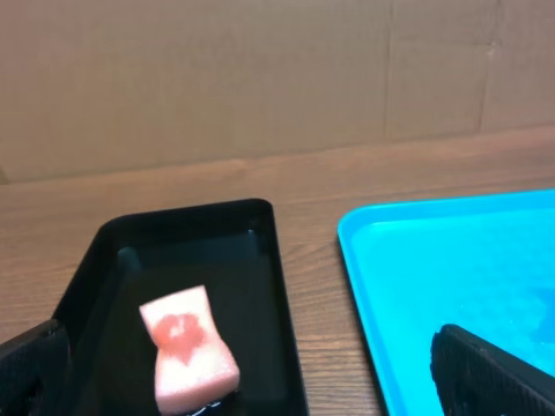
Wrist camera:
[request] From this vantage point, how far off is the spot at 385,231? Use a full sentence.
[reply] In camera coordinates, the spot at 385,231 has a depth of 406 mm.
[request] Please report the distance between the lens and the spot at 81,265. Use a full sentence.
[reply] The estimated depth of the spot at 81,265 from the camera is 338 mm.
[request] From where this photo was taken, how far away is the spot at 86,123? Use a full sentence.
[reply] In this image, the depth of the spot at 86,123 is roughly 601 mm.
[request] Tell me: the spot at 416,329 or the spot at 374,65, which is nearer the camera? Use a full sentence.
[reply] Looking at the spot at 416,329 and the spot at 374,65, the camera sits closer to the spot at 416,329.
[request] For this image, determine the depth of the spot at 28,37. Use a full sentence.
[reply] The spot at 28,37 appears at a camera distance of 535 mm.
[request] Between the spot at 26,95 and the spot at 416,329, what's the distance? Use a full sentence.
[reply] The 3D distance between the spot at 26,95 and the spot at 416,329 comes to 648 mm.
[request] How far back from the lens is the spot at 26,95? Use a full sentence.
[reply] The z-distance from the camera to the spot at 26,95 is 577 mm.
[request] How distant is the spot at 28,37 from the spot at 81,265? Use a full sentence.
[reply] As the crow flies, the spot at 81,265 to the spot at 28,37 is 414 mm.
